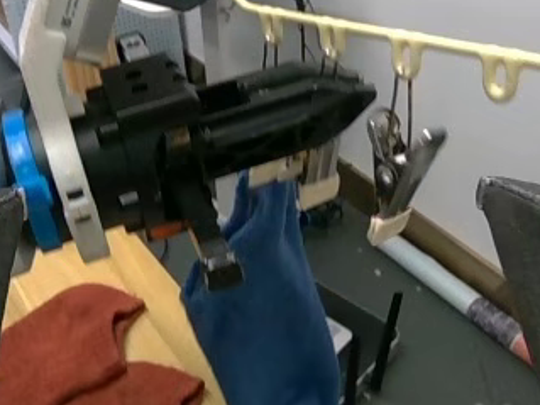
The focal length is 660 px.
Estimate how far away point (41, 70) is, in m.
0.212
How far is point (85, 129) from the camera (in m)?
0.225
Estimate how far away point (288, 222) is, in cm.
31.0
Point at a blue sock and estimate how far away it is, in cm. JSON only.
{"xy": [266, 324], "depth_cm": 32.9}
